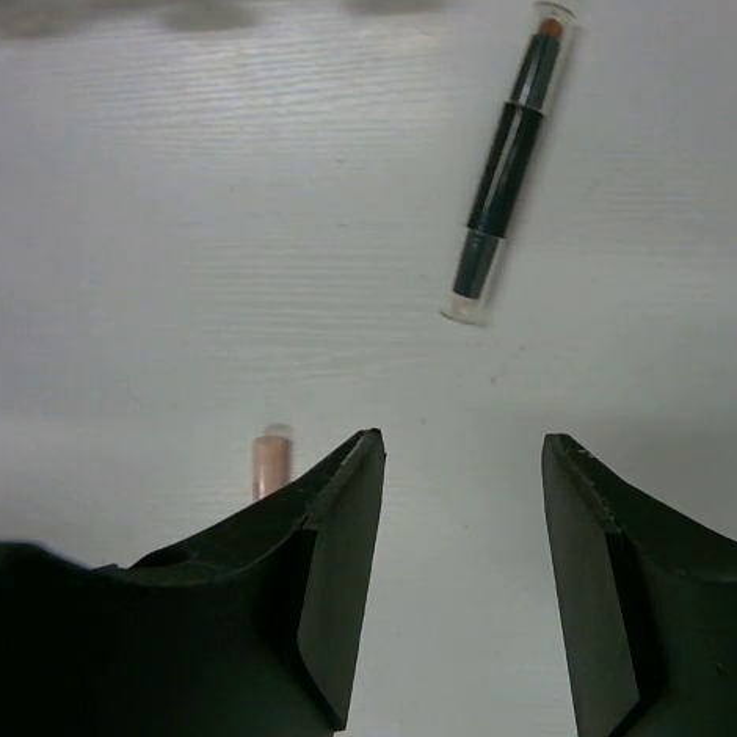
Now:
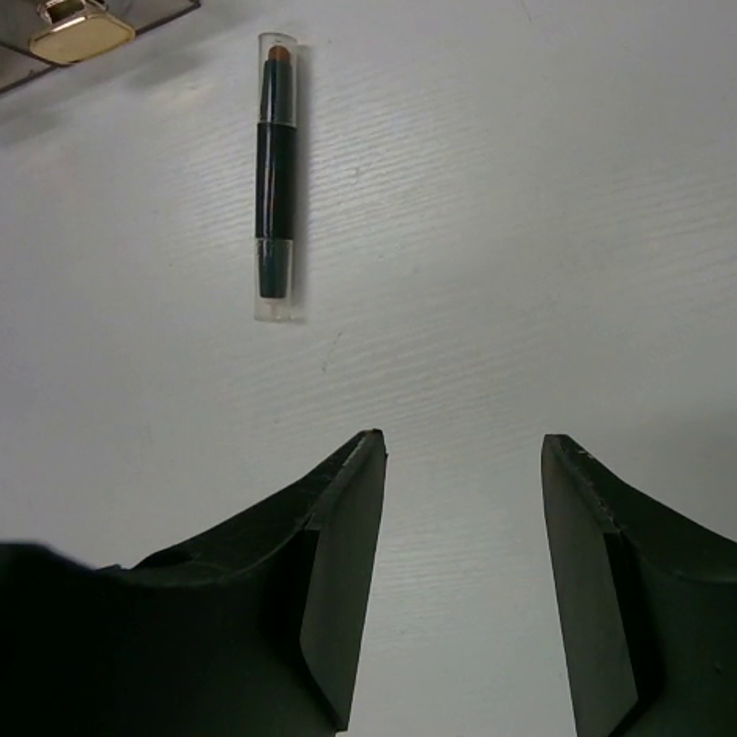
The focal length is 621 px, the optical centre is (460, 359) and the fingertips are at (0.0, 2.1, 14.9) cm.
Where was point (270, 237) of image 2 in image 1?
[482, 230]
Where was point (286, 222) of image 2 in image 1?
[506, 217]
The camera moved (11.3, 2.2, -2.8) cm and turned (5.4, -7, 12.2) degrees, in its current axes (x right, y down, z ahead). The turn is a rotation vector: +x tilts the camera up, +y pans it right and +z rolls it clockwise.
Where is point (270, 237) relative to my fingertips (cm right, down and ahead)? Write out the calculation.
Match in image 1: (482, 230)
Lens distortion: small
Without the rotation = (482, 230) rotated by (-5.4, 7, -12.2) degrees = (536, 279)
Parallax in x = 536 - 270 = 266 px
Pixels from centre = 536 - 460 = 76 px
Depth = (focal length * move right - pixels from centre * move ahead) / parallax = (621 * 11.3 - 76 * (-2.8)) / 266 = (7017.3 - (-212.8)) / 266 = 7230.1 / 266 = 27.2 cm
Right of the camera = (x - centre x) * depth / focal length = (270 - 460) * 27.2 / 621 = -8.3 cm
Down from the camera = (y - centre y) * depth / focal length = (237 - 359) * 27.2 / 621 = -5.3 cm
From the fingertips = (right, down, depth) - fingertips = (-8.3, -5.3, 27.2) - (0.0, 2.1, 14.9) = (-8.3, -7.4, 12.3) cm
Would closing now pinch that exact spot? no
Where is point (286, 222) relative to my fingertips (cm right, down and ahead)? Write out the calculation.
Match in image 1: (506, 217)
Lens distortion: small
Without the rotation = (506, 217) rotated by (-5.4, 7, -12.2) degrees = (556, 261)
Parallax in x = 556 - 286 = 270 px
Pixels from centre = 556 - 460 = 96 px
Depth = (focal length * move right - pixels from centre * move ahead) / parallax = (621 * 11.3 - 96 * (-2.8)) / 270 = (7017.3 - (-268.8)) / 270 = 7286.1 / 270 = 27.0 cm
Right of the camera = (x - centre x) * depth / focal length = (286 - 460) * 27.0 / 621 = -7.6 cm
Down from the camera = (y - centre y) * depth / focal length = (222 - 359) * 27.0 / 621 = -6.0 cm
From the fingertips = (right, down, depth) - fingertips = (-7.6, -6.0, 27.0) - (0.0, 2.1, 14.9) = (-7.6, -8.1, 12.1) cm
Would closing now pinch that exact spot? no
